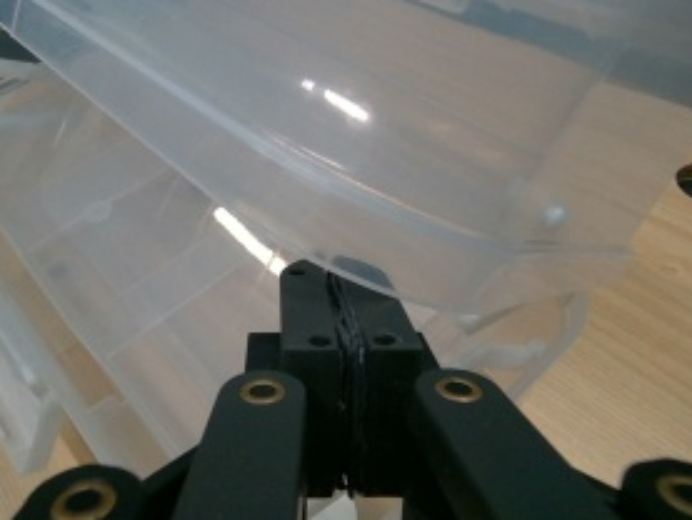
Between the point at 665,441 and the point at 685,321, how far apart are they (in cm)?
8.2

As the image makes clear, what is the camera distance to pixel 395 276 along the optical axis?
94 millimetres

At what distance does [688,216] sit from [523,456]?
400 mm

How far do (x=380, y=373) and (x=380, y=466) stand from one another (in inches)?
0.53

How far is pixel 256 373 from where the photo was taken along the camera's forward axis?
0.237 ft

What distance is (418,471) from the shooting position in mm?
75

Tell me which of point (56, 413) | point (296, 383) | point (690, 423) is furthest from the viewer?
point (690, 423)

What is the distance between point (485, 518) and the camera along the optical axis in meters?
0.053

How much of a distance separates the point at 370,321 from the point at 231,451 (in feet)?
0.111

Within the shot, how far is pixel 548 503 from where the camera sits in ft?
0.175

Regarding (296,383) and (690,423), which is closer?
(296,383)

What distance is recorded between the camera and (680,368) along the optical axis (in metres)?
0.317

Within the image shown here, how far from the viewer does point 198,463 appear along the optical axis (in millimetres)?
55

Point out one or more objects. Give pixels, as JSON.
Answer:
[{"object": "raised lid", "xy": [355, 113]}]

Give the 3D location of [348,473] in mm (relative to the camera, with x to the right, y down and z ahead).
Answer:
(0, 32, 81)

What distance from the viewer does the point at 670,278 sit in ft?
1.180

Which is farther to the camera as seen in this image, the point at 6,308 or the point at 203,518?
the point at 6,308

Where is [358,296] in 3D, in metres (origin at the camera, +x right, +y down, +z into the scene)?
(0.002, 0.006, 0.094)
